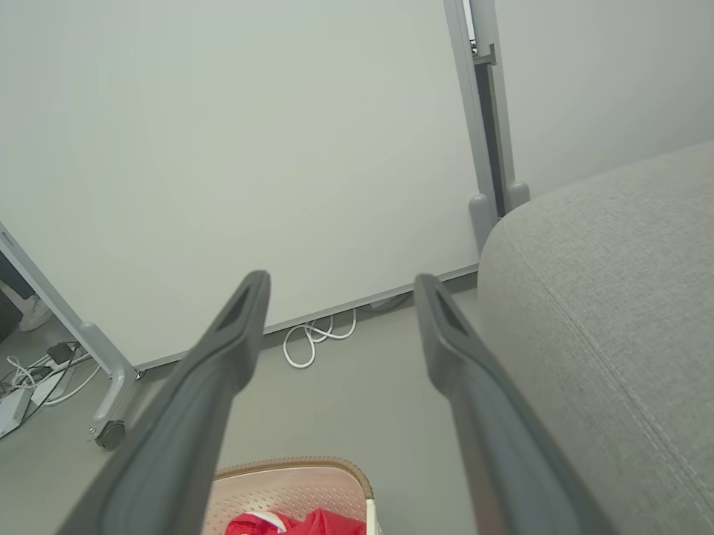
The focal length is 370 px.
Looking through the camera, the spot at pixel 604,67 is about 0.63 m away.
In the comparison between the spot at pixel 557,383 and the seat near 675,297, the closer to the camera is the seat near 675,297.
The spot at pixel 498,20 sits 0.59 m from the camera.
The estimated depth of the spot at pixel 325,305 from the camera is 0.87 m.
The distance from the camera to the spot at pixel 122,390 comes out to 0.89 m.
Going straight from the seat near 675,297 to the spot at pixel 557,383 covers 0.10 m.
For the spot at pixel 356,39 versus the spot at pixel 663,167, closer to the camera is the spot at pixel 663,167.
